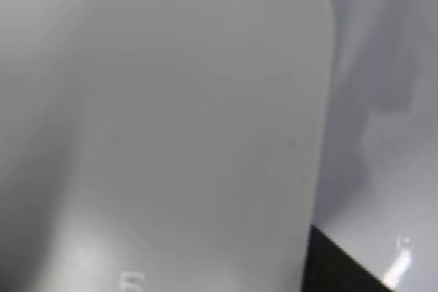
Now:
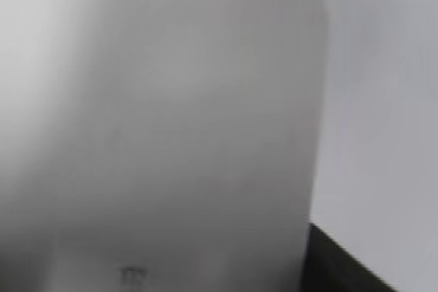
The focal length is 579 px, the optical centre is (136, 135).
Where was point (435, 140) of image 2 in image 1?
out of view
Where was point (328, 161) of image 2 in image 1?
out of view
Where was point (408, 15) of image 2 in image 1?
out of view
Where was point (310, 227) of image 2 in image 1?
on the gripper
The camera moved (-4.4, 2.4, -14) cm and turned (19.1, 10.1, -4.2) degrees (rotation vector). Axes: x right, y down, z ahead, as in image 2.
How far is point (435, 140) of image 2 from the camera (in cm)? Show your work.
Same point in image 1: out of view, so can't triangulate
Depth by eye ≈ 27.1 cm
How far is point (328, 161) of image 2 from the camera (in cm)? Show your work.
Same point in image 1: out of view, so can't triangulate
Depth by eye ≈ 27.1 cm
